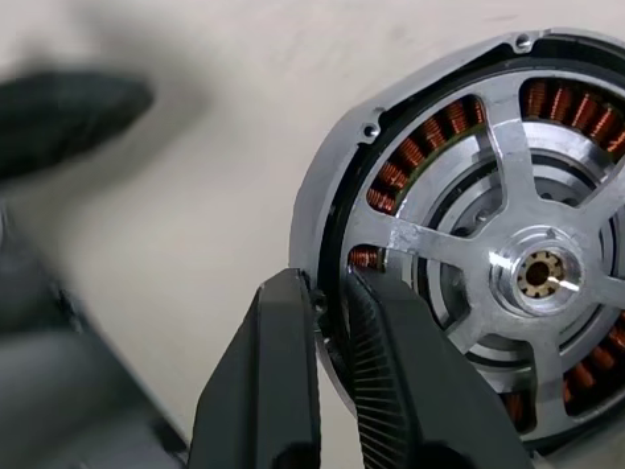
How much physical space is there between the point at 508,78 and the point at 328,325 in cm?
5.5

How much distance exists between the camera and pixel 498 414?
64 mm

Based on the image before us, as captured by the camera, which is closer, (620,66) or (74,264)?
(620,66)

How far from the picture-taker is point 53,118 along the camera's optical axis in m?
0.151

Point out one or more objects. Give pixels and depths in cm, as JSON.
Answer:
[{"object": "motor housing", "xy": [427, 140], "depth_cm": 9.9}, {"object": "spoked rotor", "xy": [541, 272], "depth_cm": 9.9}]

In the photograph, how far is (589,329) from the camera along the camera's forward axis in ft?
0.339

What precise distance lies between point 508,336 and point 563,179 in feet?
0.102

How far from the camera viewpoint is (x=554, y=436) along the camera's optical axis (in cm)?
10.4

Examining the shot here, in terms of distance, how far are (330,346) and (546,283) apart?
41 mm

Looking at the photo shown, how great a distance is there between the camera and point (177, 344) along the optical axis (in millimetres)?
160

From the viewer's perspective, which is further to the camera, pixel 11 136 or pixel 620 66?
pixel 11 136

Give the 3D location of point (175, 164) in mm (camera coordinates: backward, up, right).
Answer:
(-179, 24, -48)

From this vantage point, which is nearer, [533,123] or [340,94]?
[533,123]

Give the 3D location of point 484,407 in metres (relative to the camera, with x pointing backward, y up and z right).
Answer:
(-0.065, -0.021, 0.020)

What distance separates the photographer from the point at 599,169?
10.1cm

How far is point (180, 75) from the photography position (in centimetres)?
19.0

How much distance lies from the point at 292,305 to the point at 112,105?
0.369 feet

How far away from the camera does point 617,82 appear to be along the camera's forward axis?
0.095 m
